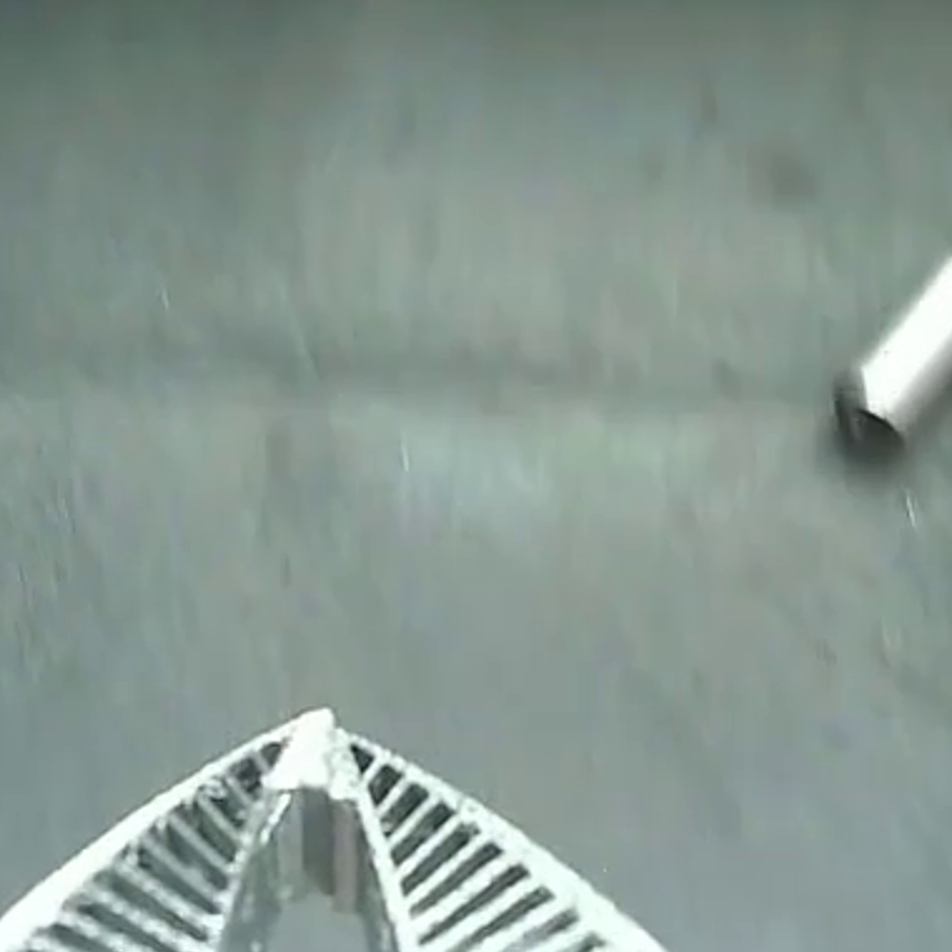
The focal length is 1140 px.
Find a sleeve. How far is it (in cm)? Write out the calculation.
Location: (918, 349)
Endpoints: (883, 330), (947, 386)
Span in the image = √((947 − 883)² + (386 − 330)²) = 85 px
Physical span ≈ 1.8 cm
Depth = focal length × physical span / span in the image = 1140 × 1.8 / 85 = 24.1 cm
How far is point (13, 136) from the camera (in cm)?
27.8
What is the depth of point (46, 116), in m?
0.279
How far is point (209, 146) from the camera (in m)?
0.273
